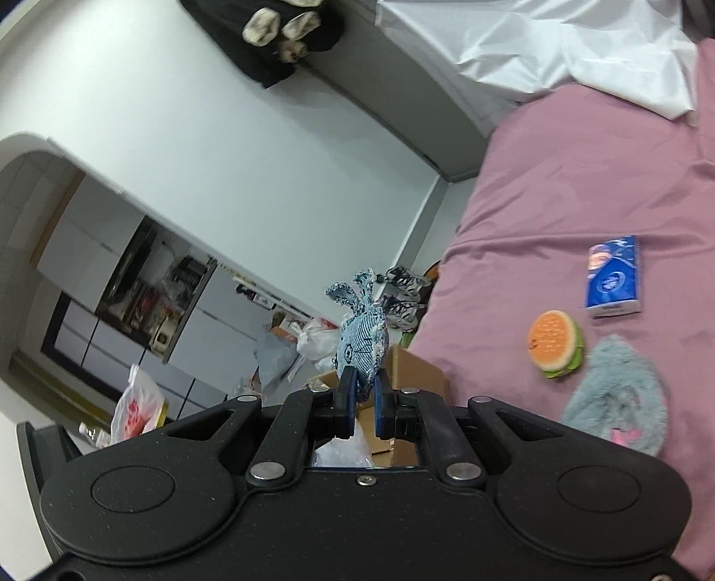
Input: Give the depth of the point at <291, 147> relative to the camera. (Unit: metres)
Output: roughly 1.3 meters
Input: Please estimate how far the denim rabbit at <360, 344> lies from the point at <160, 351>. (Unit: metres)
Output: roughly 2.6 meters
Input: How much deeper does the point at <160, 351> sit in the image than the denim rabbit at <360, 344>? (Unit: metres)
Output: roughly 2.1 meters
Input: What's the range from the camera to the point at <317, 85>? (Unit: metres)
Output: roughly 1.3 meters
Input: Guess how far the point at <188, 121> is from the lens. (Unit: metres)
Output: roughly 1.1 meters
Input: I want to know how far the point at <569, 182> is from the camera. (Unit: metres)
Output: roughly 0.3 meters
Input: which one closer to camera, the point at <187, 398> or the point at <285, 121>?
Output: the point at <285, 121>
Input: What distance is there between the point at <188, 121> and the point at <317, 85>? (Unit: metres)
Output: roughly 0.6 meters
